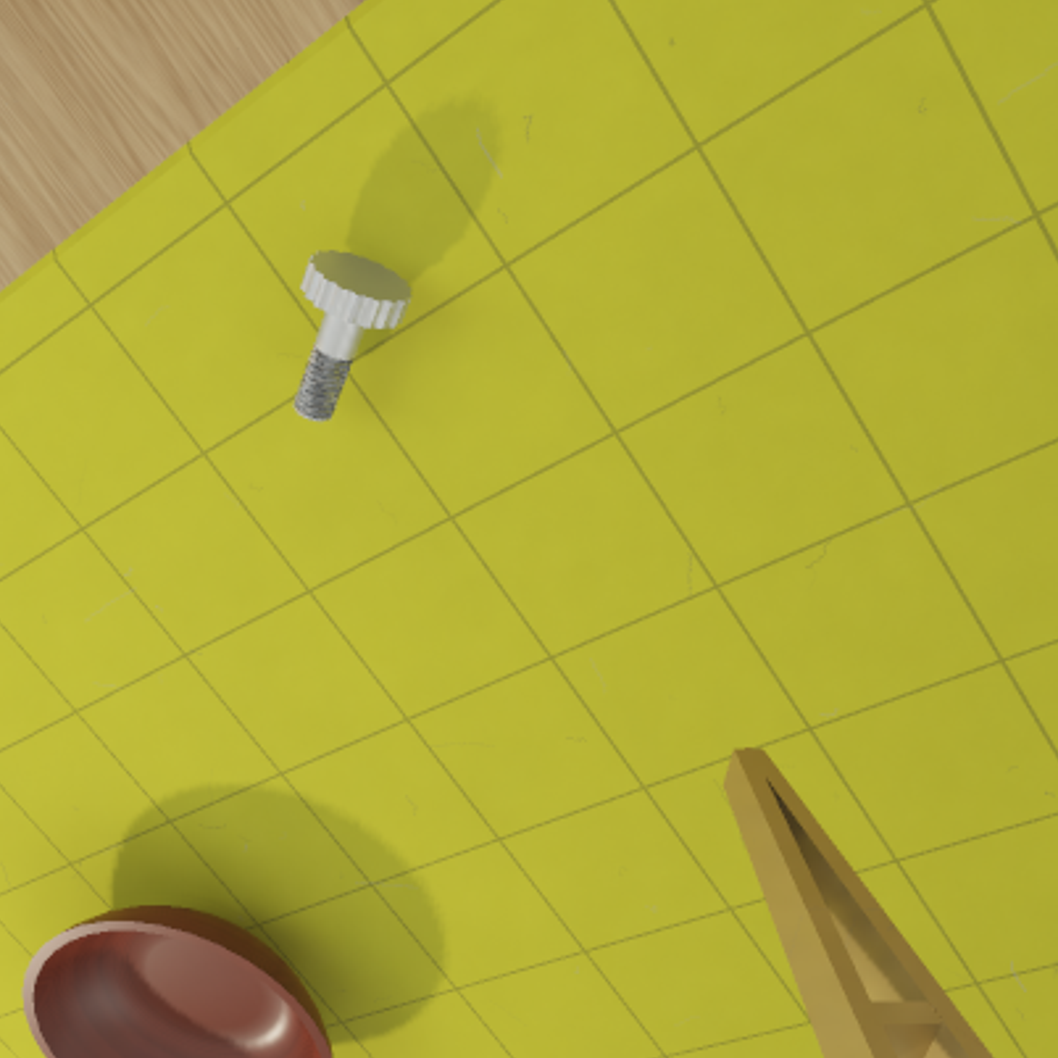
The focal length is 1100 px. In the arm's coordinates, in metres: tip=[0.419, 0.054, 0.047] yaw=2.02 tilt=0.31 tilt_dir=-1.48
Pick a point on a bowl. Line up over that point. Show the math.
Bowl: pixel (172, 1006)
Spot straight below the gripper: (427, 384)
Error right in the image ~ -0.062 m
Error up in the image ~ -0.191 m
Image right, in the arm's axes = (cos(yaw), sin(yaw)) = (cos(2.02), sin(2.02)) = (-0.434, 0.901)
Image up, in the arm's axes = (-sin(yaw), cos(yaw)) = (-0.901, -0.434)
Move = error right * image right + error up * image up = -0.062 * (-0.434, 0.901) + (-0.191) * (-0.901, -0.434) = (0.199, 0.027) m
New position = tip + move = (0.419, 0.054) + (0.199, 0.027) = (0.618, 0.081) m
Length of the move = sqrt(0.199**2 + 0.027**2) = 0.201 m
Lined up to begin with (within 0.02 m)? 0.201 >= 0.02, so no
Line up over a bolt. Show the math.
Bolt: pixel (351, 309)
Spot straight below the gripper: (427, 384)
Error right in the image ~ -0.011 m
Error up in the image ~ 0.020 m
Image right, in the arm's axes = (cos(yaw), sin(yaw)) = (cos(2.02), sin(2.02)) = (-0.434, 0.901)
Image up, in the arm's axes = (-sin(yaw), cos(yaw)) = (-0.901, -0.434)
Move = error right * image right + error up * image up = -0.011 * (-0.434, 0.901) + 0.020 * (-0.901, -0.434) = (-0.013, -0.019) m
New position = tip + move = (0.419, 0.054) + (-0.013, -0.019) = (0.406, 0.035) m
Length of the move = sqrt((-0.013)**2 + (-0.019)**2) = 0.023 m
Lined up to begin with (within 0.02 m)? 0.023 >= 0.02, so no
